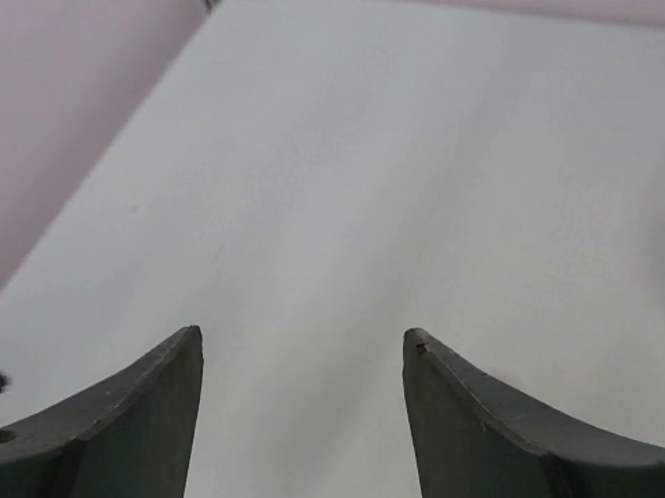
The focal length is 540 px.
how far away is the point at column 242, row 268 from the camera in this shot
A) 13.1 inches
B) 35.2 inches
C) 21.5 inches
C)
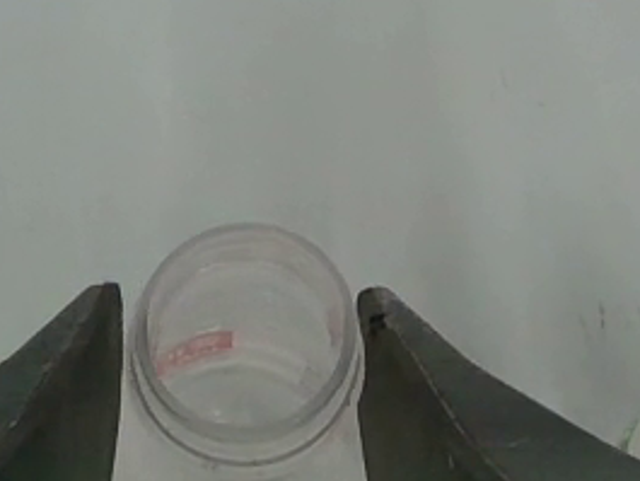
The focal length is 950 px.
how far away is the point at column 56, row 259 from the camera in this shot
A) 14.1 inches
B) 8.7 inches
A)
